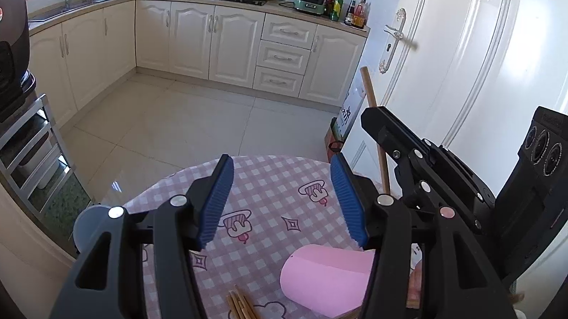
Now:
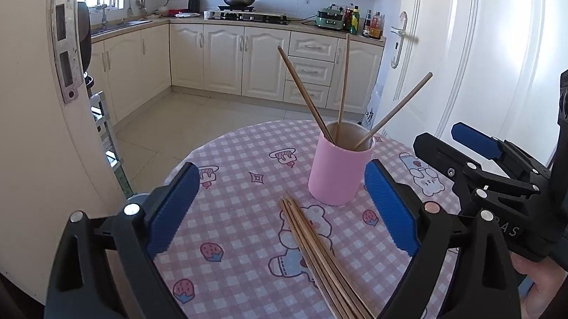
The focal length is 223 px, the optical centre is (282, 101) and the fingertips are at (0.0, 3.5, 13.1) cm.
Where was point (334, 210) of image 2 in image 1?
[297, 308]
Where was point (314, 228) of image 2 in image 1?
out of view
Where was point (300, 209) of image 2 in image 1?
[253, 309]
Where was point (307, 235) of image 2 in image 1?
out of view
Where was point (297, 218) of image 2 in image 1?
out of view
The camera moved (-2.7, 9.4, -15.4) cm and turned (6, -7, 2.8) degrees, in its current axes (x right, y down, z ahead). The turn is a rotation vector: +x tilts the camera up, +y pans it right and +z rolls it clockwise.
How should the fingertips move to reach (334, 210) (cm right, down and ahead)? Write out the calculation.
Match in image 1: (297, 308)
Lens distortion: too large to triangulate
Depth by eye ≈ 29.9 cm
Right of the camera ≈ 7.7 cm
Down from the camera ≈ 16.4 cm
Offset = (right, down, depth) - fingertips = (7.7, 16.4, 29.9) - (0.0, 3.5, 13.1) = (7.7, 12.9, 16.8) cm
Between the fingers? no
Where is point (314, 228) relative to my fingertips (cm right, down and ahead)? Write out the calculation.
Match in image 1: out of view, so can't triangulate
Depth by eye ≈ 26.8 cm
Right of the camera ≈ 4.4 cm
Down from the camera ≈ 17.4 cm
Offset = (right, down, depth) - fingertips = (4.4, 17.4, 26.8) - (0.0, 3.5, 13.1) = (4.4, 13.9, 13.7) cm
Between the fingers? no
